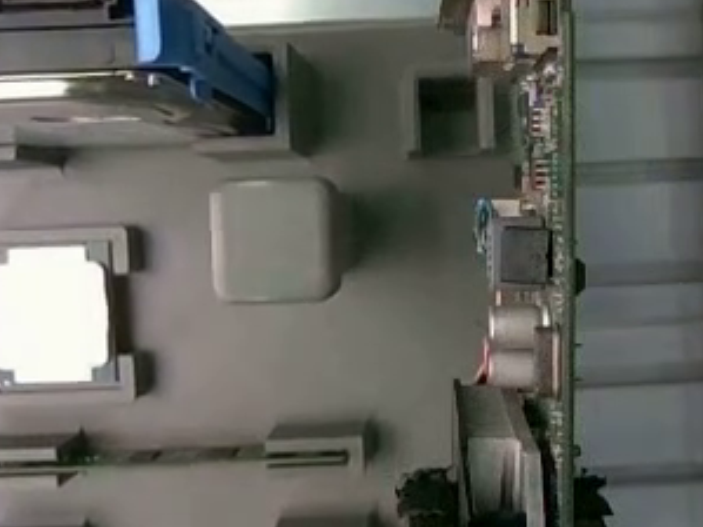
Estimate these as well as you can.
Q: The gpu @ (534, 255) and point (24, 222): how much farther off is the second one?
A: 224 millimeters.
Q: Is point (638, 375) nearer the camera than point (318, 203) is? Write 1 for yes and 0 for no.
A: 0
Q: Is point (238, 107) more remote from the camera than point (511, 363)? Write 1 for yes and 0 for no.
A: 1
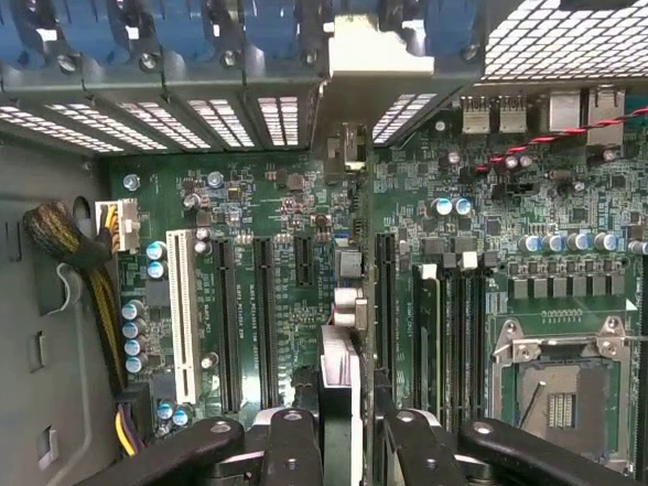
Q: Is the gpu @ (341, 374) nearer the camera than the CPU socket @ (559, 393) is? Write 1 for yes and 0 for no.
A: 1
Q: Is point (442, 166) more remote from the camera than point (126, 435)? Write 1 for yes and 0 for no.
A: 1
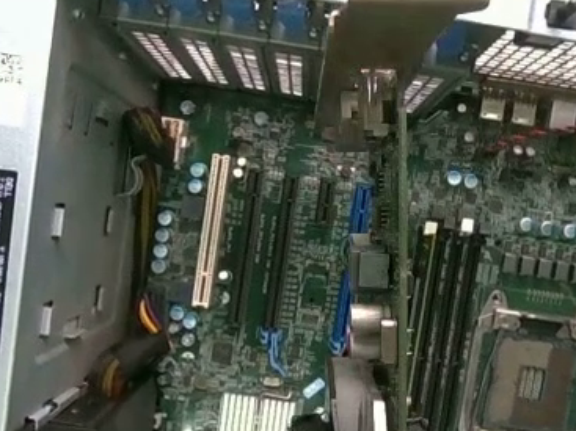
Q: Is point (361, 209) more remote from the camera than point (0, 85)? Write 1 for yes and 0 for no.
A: 1
